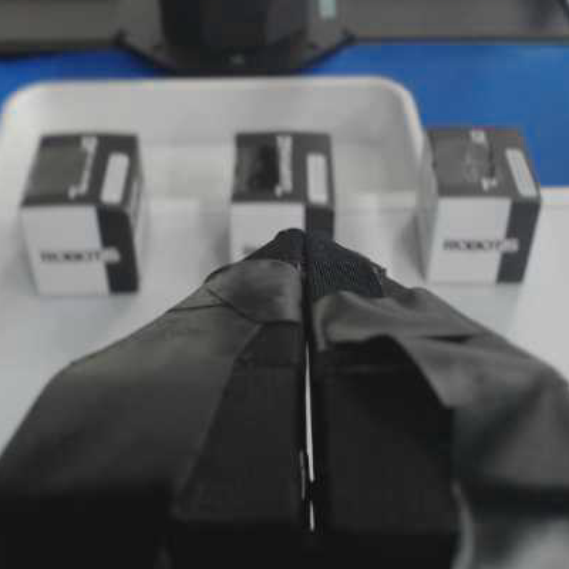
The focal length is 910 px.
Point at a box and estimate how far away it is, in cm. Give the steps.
Pixel: (480, 195)
Endpoints: (479, 128), (479, 282)
Span in the image = 282 - 128 = 154 px
True span: about 7.5 cm
Depth = focal length * true span / span in the image = 910 * 7.5 / 154 = 44.3 cm
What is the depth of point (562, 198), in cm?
49.9
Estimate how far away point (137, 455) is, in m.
0.068
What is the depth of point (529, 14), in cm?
82.6
